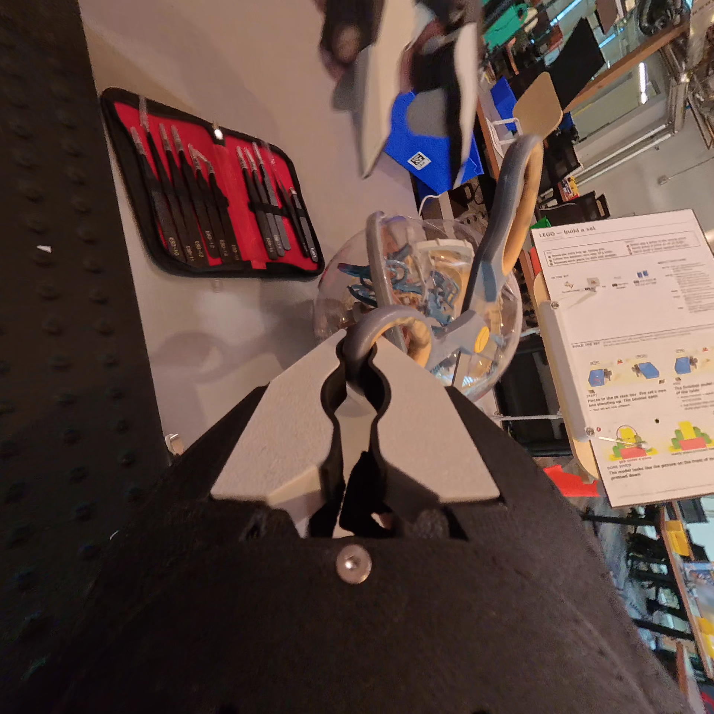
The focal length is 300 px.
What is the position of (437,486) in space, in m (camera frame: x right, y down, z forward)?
(0.018, 0.028, 0.066)

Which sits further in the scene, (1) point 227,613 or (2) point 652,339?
(2) point 652,339

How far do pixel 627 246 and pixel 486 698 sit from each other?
67.1cm

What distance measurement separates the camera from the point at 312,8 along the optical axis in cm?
51.8

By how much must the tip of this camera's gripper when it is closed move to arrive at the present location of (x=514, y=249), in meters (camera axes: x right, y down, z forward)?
(0.087, -0.045, 0.015)

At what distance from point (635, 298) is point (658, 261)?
83mm

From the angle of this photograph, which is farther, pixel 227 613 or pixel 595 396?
pixel 595 396

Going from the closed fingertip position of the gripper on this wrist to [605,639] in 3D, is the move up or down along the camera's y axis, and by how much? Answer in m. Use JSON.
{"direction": "down", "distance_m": 0.057}

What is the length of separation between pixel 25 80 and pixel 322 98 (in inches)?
15.30

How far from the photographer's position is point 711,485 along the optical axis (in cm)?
41.7

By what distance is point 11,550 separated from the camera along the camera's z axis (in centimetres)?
14.5

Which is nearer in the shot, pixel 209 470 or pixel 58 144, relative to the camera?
pixel 209 470

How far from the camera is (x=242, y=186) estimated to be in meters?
0.318

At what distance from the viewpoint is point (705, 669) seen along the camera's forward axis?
2.655 m

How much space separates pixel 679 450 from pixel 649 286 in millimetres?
252

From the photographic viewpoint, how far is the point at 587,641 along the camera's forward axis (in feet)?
0.137

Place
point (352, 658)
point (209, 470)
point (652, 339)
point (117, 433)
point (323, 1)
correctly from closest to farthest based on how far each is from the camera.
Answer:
point (352, 658) < point (209, 470) < point (117, 433) < point (323, 1) < point (652, 339)

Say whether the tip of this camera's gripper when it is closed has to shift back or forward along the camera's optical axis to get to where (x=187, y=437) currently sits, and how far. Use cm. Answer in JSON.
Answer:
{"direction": "forward", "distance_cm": 7.9}

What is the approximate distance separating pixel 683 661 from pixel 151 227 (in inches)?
114.26

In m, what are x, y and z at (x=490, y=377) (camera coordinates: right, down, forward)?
(0.109, 0.017, 0.246)

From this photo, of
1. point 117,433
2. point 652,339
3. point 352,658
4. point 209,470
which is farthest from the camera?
point 652,339

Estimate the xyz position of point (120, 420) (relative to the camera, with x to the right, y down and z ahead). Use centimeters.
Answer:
(-15.0, 4.0, 19.0)

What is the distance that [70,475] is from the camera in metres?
0.167

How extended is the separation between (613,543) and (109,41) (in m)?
6.175

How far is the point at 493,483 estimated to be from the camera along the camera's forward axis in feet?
0.218

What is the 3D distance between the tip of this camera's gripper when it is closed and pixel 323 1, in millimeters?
253

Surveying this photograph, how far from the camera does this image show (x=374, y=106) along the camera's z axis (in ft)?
0.611
